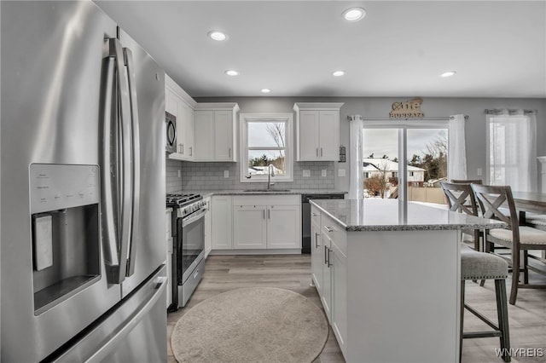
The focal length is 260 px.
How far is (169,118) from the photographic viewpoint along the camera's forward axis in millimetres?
2826

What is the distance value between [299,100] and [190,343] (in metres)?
3.82

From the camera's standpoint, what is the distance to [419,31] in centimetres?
242

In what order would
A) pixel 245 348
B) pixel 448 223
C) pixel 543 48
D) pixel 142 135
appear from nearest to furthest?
pixel 142 135 < pixel 448 223 < pixel 245 348 < pixel 543 48

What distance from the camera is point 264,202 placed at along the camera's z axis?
149 inches

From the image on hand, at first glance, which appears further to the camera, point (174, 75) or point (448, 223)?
point (174, 75)

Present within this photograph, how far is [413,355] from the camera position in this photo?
1.43 m

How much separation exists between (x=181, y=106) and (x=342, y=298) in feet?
10.0

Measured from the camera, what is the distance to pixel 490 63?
10.3 ft

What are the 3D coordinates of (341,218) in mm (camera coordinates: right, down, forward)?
(419, 226, 1572)

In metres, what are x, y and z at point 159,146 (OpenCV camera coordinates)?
(-0.54, -0.16, 1.22)

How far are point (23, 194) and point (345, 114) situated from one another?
14.8 ft

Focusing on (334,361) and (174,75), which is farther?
(174,75)

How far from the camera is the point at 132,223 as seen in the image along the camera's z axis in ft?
2.97

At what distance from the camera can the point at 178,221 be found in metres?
2.22

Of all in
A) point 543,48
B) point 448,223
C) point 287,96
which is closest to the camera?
point 448,223

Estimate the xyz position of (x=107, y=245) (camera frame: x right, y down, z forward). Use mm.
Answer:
(-514, 201, 803)

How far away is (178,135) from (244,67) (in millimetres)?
1199

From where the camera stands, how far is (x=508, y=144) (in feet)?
15.1

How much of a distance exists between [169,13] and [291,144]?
269 cm

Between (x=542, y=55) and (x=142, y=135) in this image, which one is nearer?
(x=142, y=135)

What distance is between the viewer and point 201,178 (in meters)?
4.42

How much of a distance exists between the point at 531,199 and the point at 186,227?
10.8 ft
